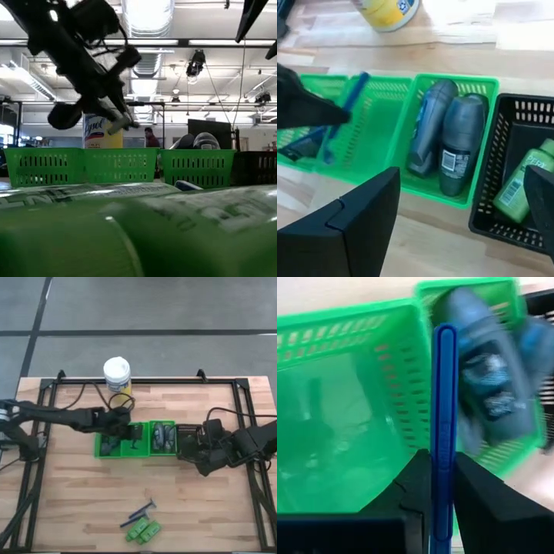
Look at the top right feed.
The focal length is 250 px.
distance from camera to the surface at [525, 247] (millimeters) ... 220
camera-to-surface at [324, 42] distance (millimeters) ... 540
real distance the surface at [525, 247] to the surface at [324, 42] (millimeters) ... 524
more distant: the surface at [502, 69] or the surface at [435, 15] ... surface at [435, 15]
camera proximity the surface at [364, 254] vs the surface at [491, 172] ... surface at [364, 254]
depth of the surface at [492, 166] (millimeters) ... 274
